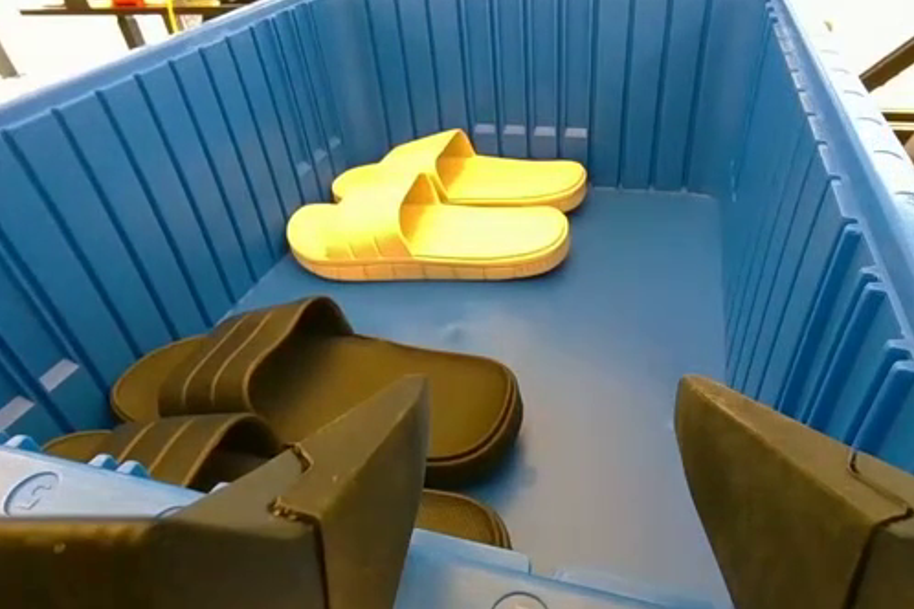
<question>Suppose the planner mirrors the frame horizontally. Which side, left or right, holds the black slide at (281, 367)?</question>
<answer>right</answer>
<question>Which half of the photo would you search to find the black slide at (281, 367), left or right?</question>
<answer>left</answer>
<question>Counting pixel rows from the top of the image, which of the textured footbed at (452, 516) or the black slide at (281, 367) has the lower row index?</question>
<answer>the black slide</answer>
